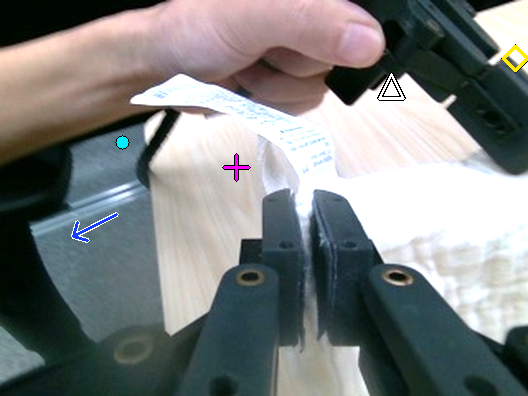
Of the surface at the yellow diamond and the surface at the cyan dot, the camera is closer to the surface at the yellow diamond.
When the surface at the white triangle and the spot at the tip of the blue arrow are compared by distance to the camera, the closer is the surface at the white triangle.
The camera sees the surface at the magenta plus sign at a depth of 29.9 cm.
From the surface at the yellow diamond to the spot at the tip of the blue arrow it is 126.6 cm.
